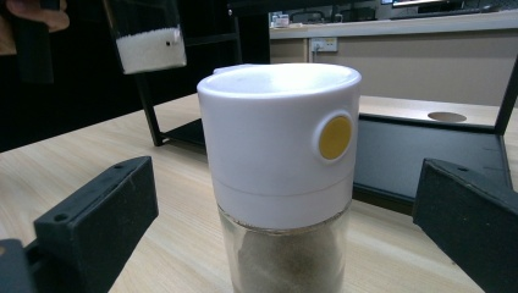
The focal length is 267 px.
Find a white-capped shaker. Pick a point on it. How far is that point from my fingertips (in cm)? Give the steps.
Where the fingertips would meet: pixel (279, 162), depth ≈ 11.2 cm
White-capped shaker: pixel (281, 152), depth ≈ 8.6 cm
Ahead = object depth − fingertip depth = 8.6 − 11.2 = -2.6 cm
Right of the fingertips ≈ -0.1 cm
Down from the fingertips ≈ -0.5 cm
Total distance = √(ahead² + right² + down²) = √((-2.6)² + (-0.1)² + (-0.5)²) = 2.6 cm
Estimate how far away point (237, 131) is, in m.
0.09
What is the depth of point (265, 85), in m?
0.09
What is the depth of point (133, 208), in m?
0.08
